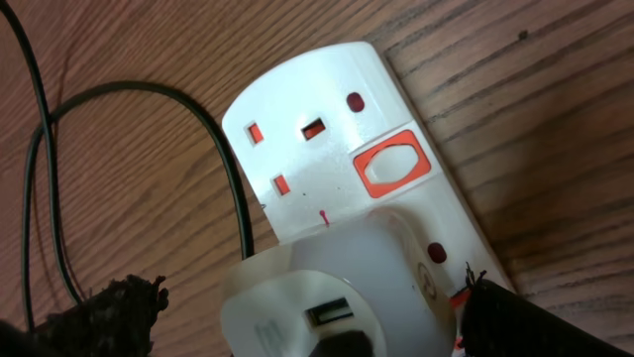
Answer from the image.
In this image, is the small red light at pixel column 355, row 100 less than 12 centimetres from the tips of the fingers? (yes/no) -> Yes.
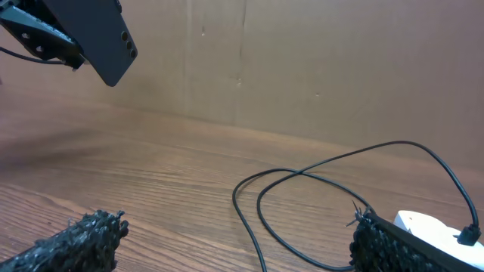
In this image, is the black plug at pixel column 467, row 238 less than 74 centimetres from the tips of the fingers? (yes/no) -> Yes.
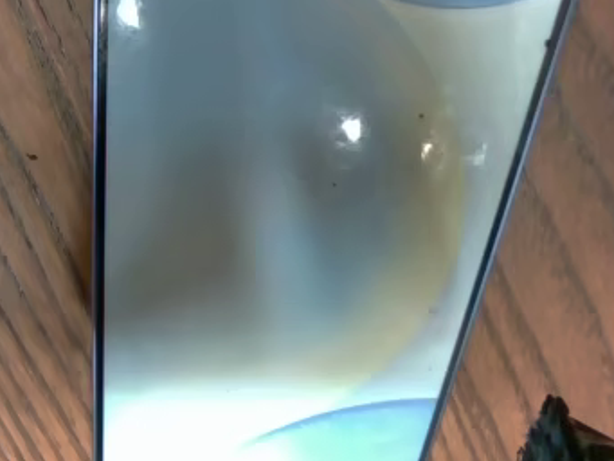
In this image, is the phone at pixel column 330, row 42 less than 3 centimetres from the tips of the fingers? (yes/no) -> No.
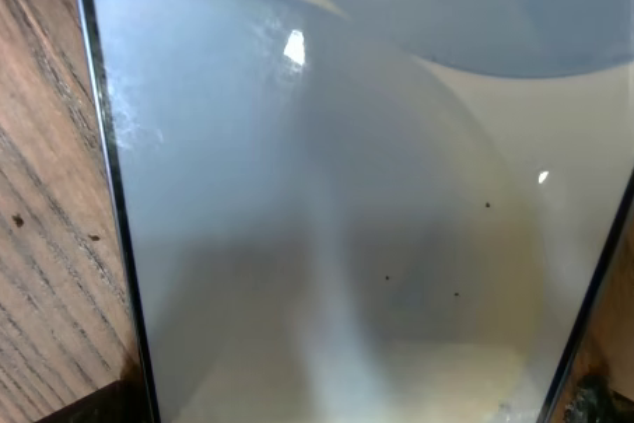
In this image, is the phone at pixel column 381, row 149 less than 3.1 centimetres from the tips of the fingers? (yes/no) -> No.
